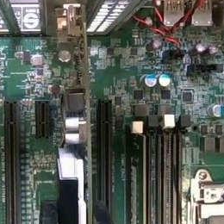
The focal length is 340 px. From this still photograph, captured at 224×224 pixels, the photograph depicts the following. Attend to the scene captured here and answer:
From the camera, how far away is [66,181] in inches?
5.97

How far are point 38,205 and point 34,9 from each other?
128 millimetres

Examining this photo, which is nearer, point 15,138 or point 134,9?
point 134,9

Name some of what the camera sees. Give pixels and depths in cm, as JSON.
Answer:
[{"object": "gpu", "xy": [70, 198], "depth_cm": 15.1}]

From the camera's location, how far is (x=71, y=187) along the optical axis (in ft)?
0.495

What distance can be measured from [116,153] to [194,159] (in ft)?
0.174

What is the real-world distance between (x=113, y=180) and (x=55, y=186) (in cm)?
3.9

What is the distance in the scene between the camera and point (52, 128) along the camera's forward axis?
8.75 inches

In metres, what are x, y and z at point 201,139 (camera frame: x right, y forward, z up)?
(0.058, 0.243, -0.018)

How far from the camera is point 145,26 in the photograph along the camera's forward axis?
22.8 cm

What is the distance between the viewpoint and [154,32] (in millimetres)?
232

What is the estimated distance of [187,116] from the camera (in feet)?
0.743

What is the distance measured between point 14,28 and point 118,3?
0.076 metres

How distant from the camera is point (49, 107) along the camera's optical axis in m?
0.220

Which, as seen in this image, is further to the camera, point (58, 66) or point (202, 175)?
point (202, 175)

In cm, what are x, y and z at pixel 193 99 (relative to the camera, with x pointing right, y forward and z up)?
(5.3, 24.2, 0.8)

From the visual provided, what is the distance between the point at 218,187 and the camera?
24.3 cm

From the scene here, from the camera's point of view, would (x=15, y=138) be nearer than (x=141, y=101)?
Yes
